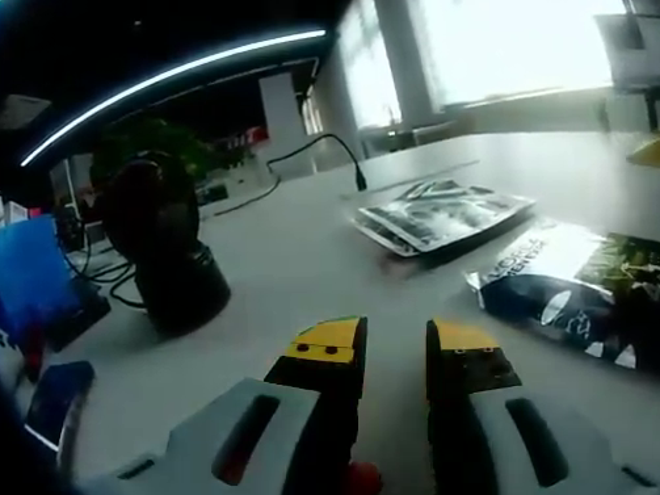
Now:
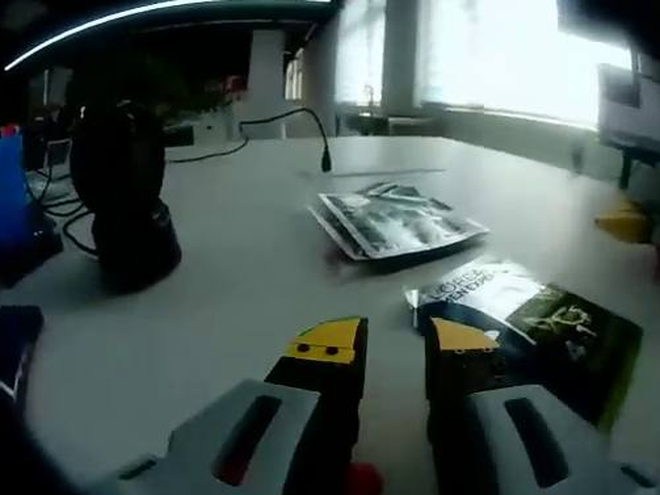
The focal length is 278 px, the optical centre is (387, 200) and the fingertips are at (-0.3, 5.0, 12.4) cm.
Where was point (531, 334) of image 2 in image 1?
[604, 286]
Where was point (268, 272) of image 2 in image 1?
[321, 288]
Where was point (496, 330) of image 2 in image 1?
[567, 290]
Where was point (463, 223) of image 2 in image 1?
[508, 200]
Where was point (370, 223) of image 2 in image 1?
[415, 222]
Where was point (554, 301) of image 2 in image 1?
[618, 249]
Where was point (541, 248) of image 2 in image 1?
[591, 204]
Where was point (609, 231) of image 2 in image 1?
[647, 165]
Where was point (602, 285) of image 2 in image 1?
out of view
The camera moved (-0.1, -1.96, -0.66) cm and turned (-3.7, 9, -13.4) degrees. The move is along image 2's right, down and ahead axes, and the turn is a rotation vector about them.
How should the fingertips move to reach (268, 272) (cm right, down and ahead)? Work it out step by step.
Same point in image 1: (321, 288)
Lens distortion: too large to triangulate
Depth ≈ 21.8 cm
Right of the camera ≈ -10.3 cm
Down from the camera ≈ 6.2 cm
Offset = (right, down, depth) - fingertips = (-10.3, 6.2, 21.8) - (-0.3, 5.0, 12.4) = (-10.0, 1.2, 9.4) cm
Between the fingers? no
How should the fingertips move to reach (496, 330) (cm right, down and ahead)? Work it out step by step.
Same point in image 1: (567, 290)
Lens distortion: too large to triangulate
Depth ≈ 14.9 cm
Right of the camera ≈ 6.7 cm
Down from the camera ≈ 8.1 cm
Offset = (right, down, depth) - fingertips = (6.7, 8.1, 14.9) - (-0.3, 5.0, 12.4) = (7.0, 3.1, 2.5) cm
Between the fingers? no
